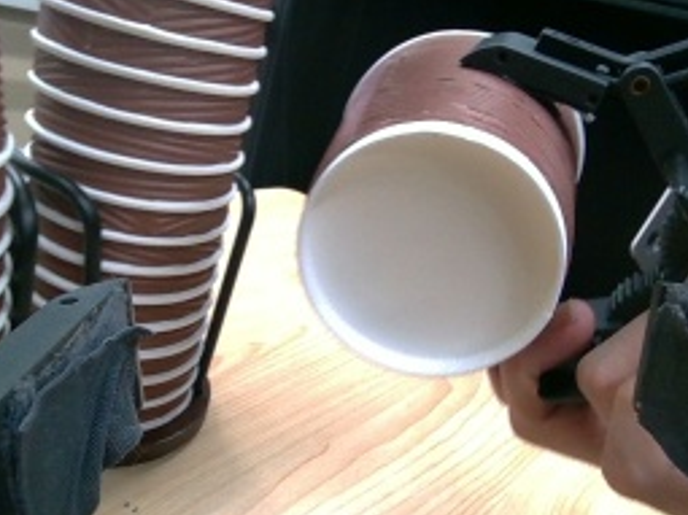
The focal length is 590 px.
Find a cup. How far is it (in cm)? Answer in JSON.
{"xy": [435, 238], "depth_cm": 13.2}
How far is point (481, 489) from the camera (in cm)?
32.5
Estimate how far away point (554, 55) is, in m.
0.161
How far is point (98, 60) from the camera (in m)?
0.200
